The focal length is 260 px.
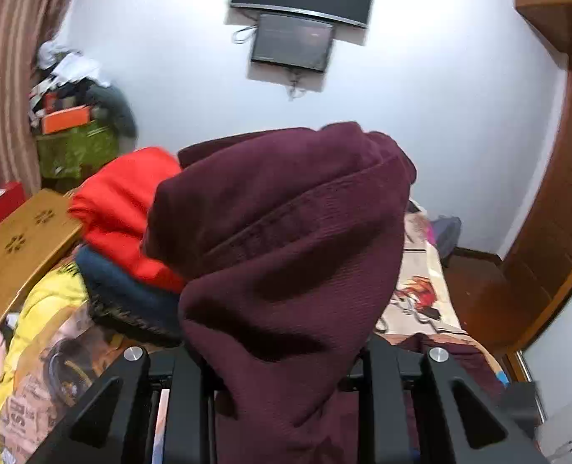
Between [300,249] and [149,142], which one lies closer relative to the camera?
[300,249]

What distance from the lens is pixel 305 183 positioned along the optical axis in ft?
0.227

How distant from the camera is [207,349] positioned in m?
0.072

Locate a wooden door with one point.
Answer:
(570, 211)

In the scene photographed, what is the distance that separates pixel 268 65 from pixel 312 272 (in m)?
1.408

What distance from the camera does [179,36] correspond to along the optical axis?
1049 millimetres

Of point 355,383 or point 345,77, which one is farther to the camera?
point 345,77

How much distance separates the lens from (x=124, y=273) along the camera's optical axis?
0.812 ft

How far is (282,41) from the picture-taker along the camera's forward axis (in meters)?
1.022

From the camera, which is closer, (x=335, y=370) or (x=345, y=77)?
(x=335, y=370)

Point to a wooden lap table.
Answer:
(14,249)

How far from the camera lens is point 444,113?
1.196m

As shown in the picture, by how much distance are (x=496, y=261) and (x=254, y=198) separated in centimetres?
252.6

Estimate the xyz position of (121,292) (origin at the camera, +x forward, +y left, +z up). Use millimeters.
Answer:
(254, 195, -74)

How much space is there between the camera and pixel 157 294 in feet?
0.856

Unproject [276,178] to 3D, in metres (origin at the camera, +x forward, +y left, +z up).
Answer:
(0.070, 0.003, 0.015)

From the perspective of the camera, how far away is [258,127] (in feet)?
4.412

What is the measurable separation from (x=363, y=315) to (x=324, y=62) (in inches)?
52.66

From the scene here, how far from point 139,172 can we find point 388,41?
1.407 m

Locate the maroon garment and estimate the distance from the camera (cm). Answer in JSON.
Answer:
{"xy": [282, 245], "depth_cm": 7.0}
